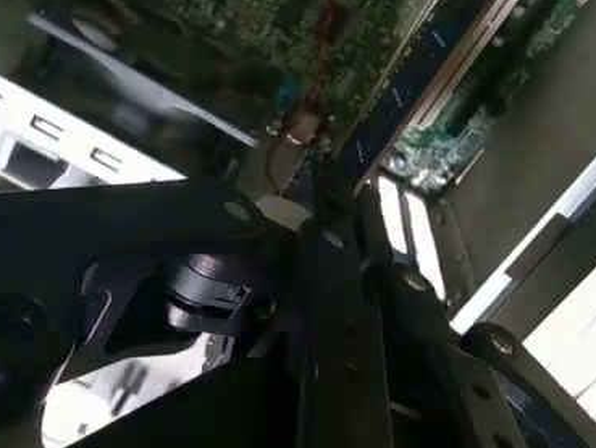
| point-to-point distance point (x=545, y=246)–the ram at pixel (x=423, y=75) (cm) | 11.6 |
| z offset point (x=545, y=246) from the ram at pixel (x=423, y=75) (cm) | 8.7 |
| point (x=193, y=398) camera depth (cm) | 7.8 |
